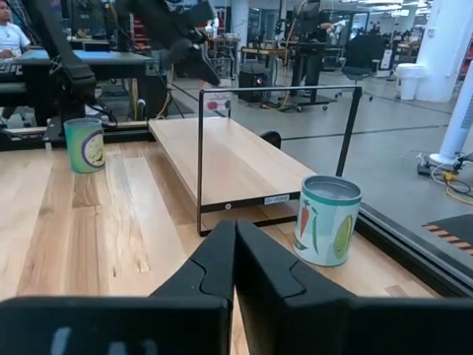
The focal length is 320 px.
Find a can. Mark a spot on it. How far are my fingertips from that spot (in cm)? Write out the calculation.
Where the fingertips would meet: pixel (236, 233), depth ~ 10.9 cm
Can: pixel (330, 198), depth ~ 32.6 cm
Forward = object depth - fingertip depth = 32.6 - 10.9 = 21.7 cm
Right of the fingertips ~ 11.8 cm
Down from the fingertips ~ 0.2 cm
Straight-line distance = sqrt(forward**2 + right**2 + down**2) = sqrt(21.7**2 + 11.8**2 + 0.2**2) = 24.7 cm
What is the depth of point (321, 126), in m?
3.926
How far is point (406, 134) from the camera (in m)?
3.765
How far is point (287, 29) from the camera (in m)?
4.369
